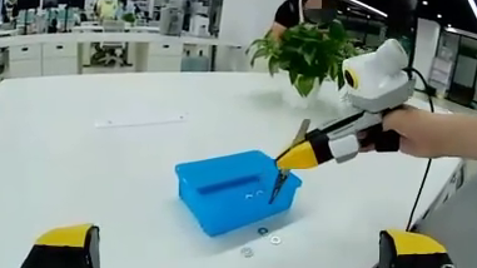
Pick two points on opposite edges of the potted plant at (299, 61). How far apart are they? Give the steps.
Physical size ≈ 33.0 cm
Edges: (269, 70), (355, 46)
Size in pixels = sqrt((355 - 269)^2 + (70 - 46)^2) = 89 px
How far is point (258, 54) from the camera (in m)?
0.942
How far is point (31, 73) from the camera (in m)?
2.020
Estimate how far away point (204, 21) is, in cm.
376.1
